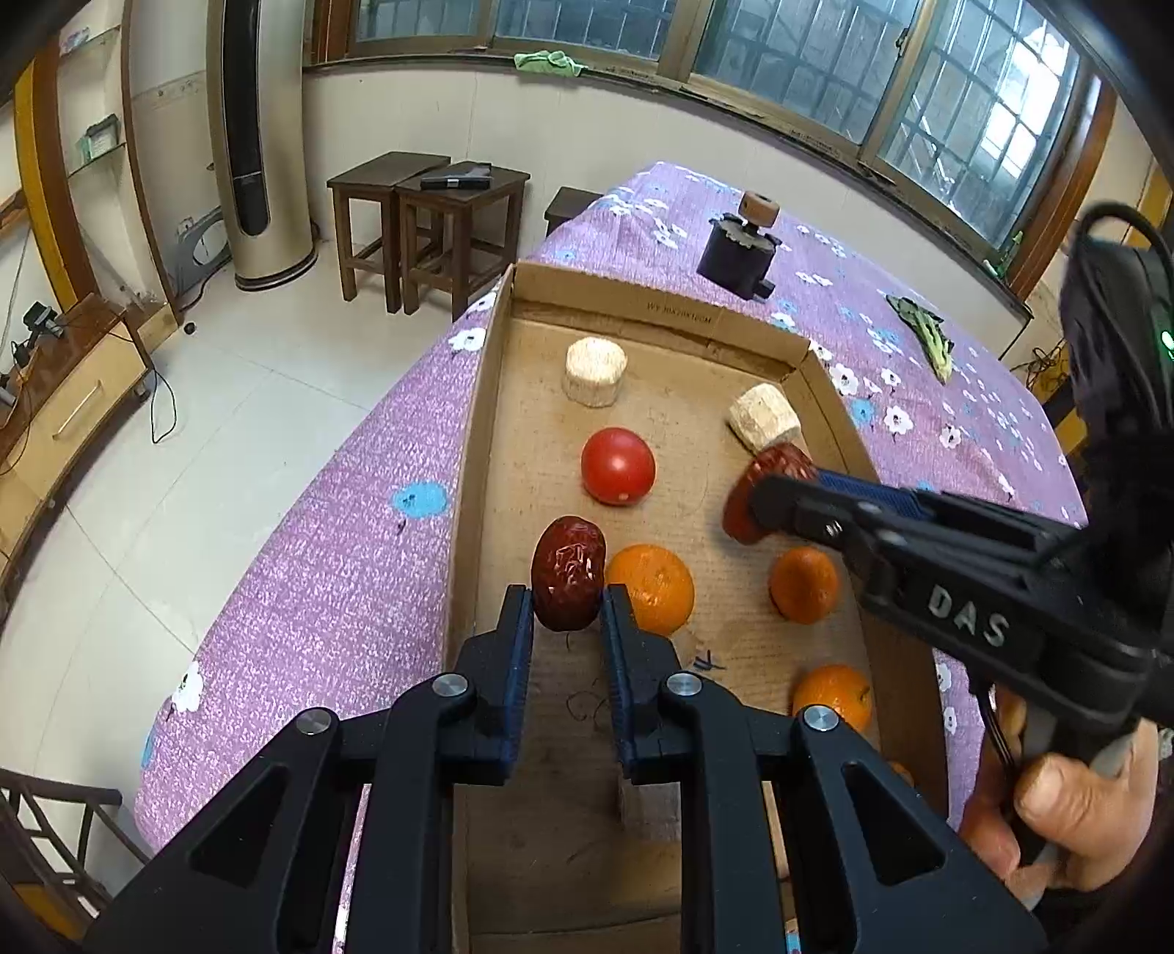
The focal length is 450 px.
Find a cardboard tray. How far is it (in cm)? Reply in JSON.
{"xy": [548, 866], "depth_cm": 10.7}
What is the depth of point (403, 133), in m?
1.167
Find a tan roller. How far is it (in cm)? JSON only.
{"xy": [756, 207], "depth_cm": 29.6}
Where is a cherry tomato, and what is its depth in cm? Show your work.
Position in the image: (617, 461)
Edge pixels: (618, 428), (618, 505)
Span in the image = 505 − 428 = 77 px
Actual span ≈ 3.0 cm
Depth = focal length × actual span ÷ span in the image = 450 × 3.0 ÷ 77 = 17.5 cm
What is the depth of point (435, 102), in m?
1.058
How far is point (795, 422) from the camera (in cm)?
21.7
